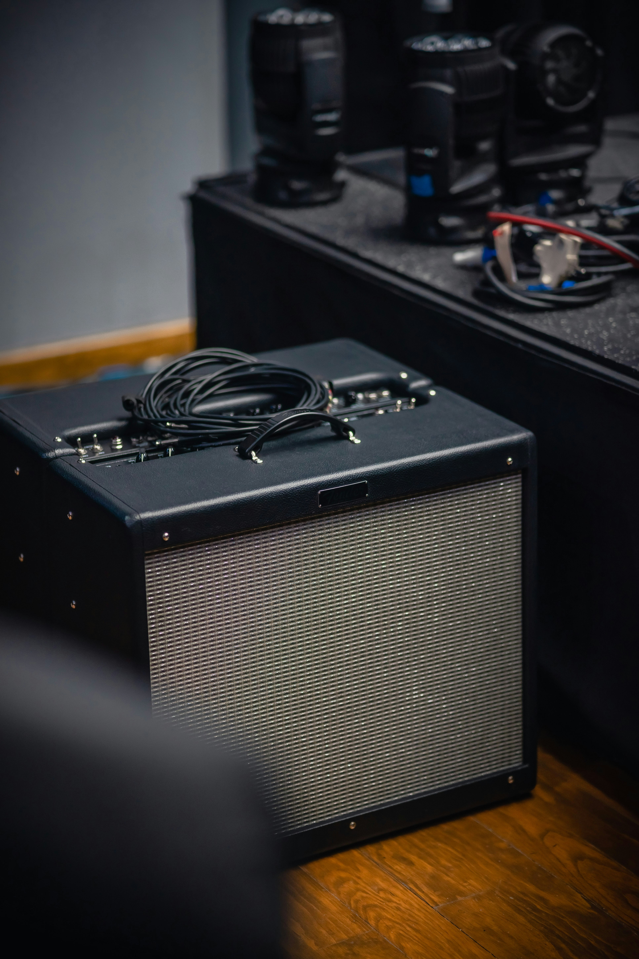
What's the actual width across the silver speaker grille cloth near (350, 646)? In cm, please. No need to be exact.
51 cm.
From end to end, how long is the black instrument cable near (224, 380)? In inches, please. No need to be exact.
12 in.
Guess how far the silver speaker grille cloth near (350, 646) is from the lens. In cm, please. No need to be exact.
249 cm.
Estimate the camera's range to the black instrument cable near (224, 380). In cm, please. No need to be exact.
268 cm.
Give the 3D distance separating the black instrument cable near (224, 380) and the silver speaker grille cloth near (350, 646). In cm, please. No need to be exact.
45 cm.
